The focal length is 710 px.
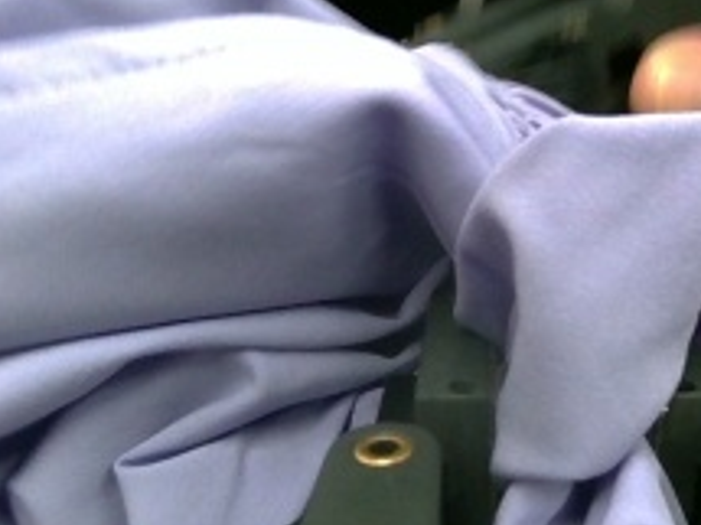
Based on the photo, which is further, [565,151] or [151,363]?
[151,363]

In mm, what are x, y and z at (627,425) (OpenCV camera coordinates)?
(30, 18, 72)

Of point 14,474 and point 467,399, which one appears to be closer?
point 467,399

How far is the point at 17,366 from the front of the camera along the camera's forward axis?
3.88 inches

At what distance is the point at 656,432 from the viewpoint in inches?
2.95

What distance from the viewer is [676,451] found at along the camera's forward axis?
77 millimetres

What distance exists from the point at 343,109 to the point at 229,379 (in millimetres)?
39

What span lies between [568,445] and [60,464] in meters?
0.068

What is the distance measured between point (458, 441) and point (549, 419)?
0.011 metres

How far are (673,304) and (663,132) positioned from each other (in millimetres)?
19

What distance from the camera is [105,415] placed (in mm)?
101

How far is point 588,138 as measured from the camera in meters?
0.076

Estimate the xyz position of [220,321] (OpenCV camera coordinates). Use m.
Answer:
(-0.017, 0.008, 0.100)

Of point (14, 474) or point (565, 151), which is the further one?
point (14, 474)

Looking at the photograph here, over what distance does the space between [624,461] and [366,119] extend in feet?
0.169

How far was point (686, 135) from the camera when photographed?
0.244 feet

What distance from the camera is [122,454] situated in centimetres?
10.1

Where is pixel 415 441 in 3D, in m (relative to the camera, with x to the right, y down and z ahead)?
(0.007, 0.019, 0.074)

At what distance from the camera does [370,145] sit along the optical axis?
92 mm

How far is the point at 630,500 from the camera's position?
68 millimetres
